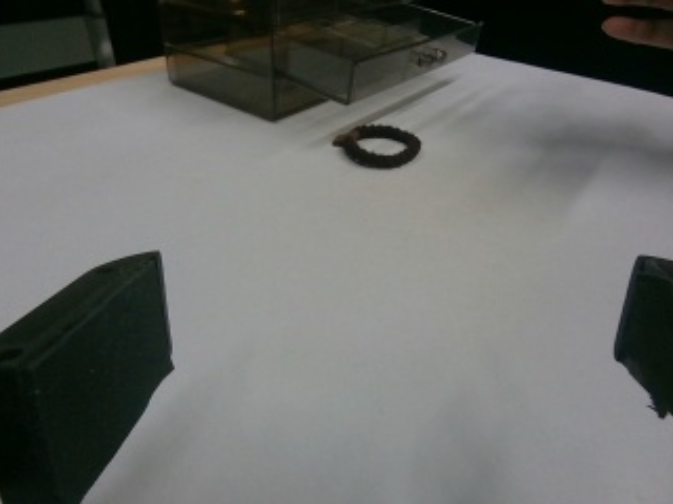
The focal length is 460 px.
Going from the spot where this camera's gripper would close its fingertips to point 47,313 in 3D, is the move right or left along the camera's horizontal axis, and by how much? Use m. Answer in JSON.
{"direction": "left", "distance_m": 0.057}

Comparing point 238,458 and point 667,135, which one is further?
point 667,135

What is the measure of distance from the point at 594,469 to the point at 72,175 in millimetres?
315

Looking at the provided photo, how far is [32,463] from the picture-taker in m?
0.06

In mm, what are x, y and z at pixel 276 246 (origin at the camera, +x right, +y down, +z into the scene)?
(-32, -3, 245)

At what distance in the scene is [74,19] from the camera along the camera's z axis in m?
1.46

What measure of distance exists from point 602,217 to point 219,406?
0.26 meters

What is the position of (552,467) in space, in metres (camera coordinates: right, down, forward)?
(0.075, 0.075, 0.155)

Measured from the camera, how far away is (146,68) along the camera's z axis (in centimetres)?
46.8

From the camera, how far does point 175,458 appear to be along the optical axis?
152 mm

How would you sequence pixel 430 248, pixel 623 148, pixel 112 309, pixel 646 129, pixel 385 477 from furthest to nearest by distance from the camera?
pixel 646 129 → pixel 623 148 → pixel 430 248 → pixel 385 477 → pixel 112 309

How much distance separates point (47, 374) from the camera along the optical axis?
61 millimetres

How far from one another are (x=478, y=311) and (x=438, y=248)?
0.163 feet

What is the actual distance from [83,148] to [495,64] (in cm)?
46.9

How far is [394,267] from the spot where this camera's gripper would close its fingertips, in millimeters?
124

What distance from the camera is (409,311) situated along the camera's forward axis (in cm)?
21.1

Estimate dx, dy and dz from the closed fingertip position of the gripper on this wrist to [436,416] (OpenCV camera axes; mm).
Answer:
(24, 54, 55)

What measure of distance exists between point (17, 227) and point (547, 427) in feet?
0.89

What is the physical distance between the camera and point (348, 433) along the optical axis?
0.530 ft

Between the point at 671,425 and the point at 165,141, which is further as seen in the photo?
the point at 165,141

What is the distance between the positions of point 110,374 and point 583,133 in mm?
429

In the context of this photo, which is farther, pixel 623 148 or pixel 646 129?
pixel 646 129

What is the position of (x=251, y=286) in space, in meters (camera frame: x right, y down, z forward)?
(-0.040, 0.017, 0.219)

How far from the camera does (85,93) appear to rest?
401 millimetres

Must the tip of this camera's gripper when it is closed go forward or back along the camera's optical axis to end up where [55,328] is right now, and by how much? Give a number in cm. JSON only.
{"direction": "back", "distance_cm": 4.7}

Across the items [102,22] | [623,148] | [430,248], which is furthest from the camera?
[102,22]

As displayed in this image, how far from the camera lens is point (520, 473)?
15.2 cm
